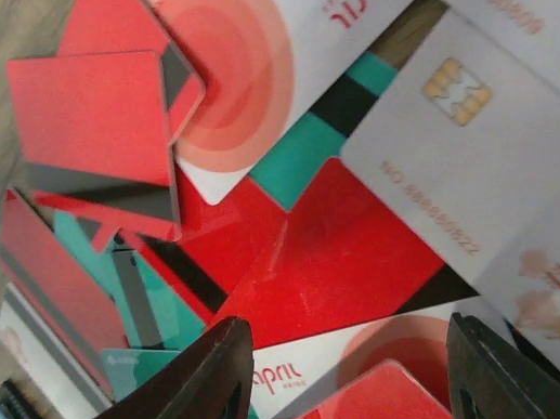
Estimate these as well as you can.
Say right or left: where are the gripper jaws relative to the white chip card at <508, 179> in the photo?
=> Left.
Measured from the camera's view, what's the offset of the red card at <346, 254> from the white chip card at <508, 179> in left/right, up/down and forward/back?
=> Left 3.1 centimeters, down 1.8 centimeters, forward 2.2 centimeters.
